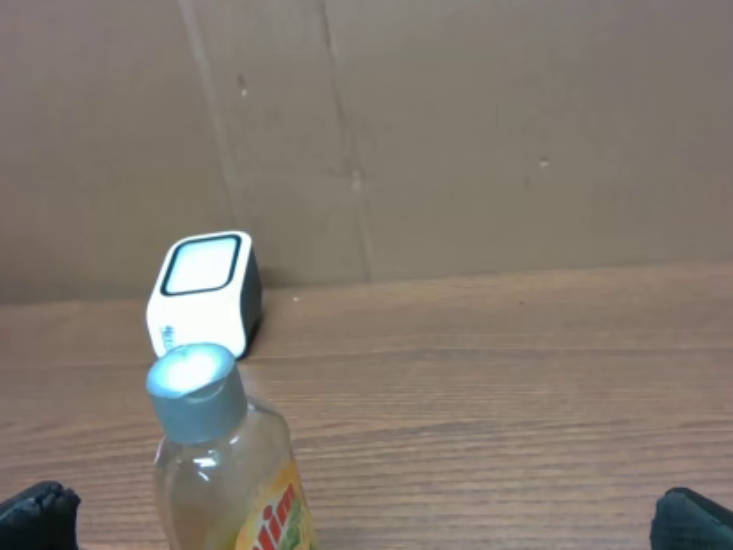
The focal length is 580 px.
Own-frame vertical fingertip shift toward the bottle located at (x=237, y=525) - down
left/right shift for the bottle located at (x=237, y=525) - left by 2.0 inches
